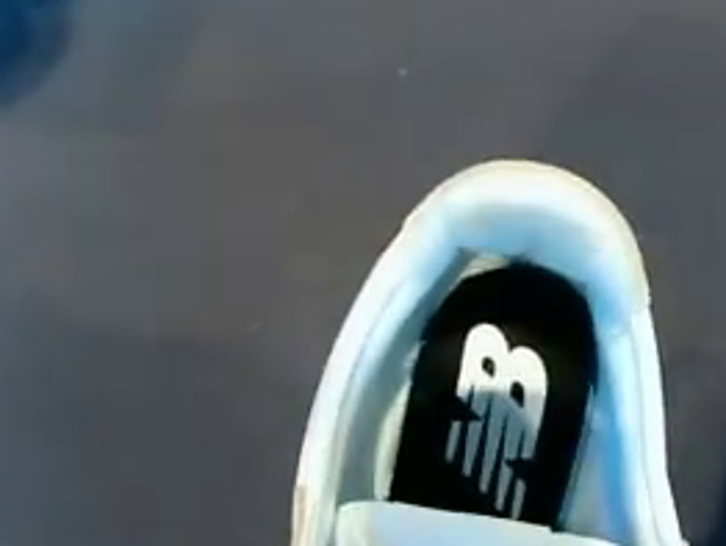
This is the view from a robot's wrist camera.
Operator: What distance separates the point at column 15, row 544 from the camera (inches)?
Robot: 8.6 inches
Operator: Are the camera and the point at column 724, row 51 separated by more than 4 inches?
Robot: yes
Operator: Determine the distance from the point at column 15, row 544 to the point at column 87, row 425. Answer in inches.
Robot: 2.9 inches
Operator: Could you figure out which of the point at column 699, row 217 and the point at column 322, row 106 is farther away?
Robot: the point at column 322, row 106
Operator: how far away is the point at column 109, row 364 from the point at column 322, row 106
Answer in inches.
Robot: 5.7 inches
